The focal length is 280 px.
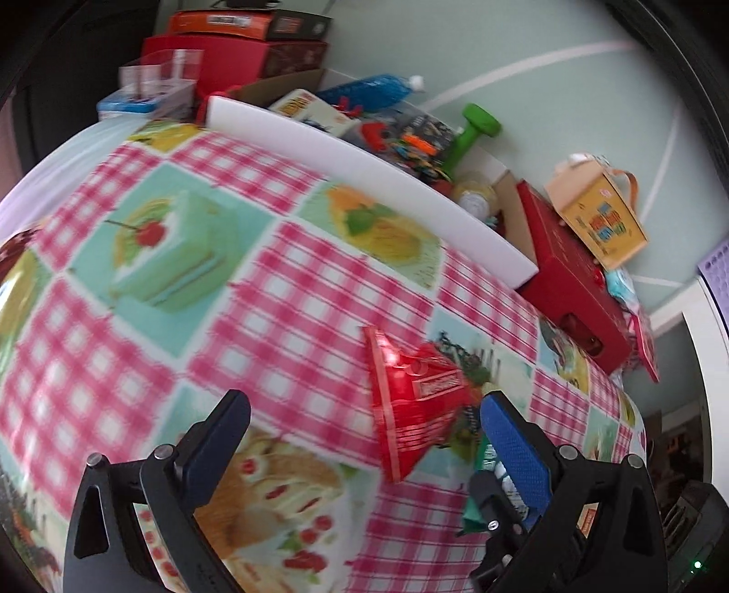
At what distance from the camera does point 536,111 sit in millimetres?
322

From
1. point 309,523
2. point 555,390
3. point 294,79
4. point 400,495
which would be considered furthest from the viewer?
point 294,79

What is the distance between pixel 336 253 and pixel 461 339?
109mm

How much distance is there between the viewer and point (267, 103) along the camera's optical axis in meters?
0.290

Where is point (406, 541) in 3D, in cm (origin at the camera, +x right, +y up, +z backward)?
(2.6, -13.5, -12.5)

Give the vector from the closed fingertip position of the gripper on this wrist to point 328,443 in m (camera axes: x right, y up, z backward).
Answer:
(-0.019, -0.035, -0.008)

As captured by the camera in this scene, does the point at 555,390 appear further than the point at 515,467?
Yes

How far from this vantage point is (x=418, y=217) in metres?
0.238

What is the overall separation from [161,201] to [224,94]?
0.187 m

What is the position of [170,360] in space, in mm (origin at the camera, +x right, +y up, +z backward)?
(-102, -25, -121)

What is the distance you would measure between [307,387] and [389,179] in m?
0.181

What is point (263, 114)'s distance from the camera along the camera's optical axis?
0.648 feet

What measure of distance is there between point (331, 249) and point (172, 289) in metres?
0.105

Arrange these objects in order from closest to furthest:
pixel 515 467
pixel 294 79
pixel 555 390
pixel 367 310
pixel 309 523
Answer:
pixel 515 467 → pixel 309 523 → pixel 367 310 → pixel 555 390 → pixel 294 79

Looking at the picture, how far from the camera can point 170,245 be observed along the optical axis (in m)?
0.141

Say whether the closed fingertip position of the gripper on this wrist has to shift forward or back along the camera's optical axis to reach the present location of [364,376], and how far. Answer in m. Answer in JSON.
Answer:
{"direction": "forward", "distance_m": 0.031}

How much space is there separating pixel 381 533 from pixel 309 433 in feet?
0.243

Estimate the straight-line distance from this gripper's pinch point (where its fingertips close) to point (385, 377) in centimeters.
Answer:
2.8

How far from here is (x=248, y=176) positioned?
0.181m

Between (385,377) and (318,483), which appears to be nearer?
(318,483)

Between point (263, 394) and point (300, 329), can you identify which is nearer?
point (263, 394)

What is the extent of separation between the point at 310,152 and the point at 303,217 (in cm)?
8.1

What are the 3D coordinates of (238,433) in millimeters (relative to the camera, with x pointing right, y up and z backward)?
(-46, -44, -89)

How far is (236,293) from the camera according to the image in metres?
0.150

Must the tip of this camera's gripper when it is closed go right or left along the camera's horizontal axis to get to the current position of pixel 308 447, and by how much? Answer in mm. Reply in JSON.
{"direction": "left", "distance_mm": 29}

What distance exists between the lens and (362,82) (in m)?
0.323

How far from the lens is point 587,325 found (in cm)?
33.2
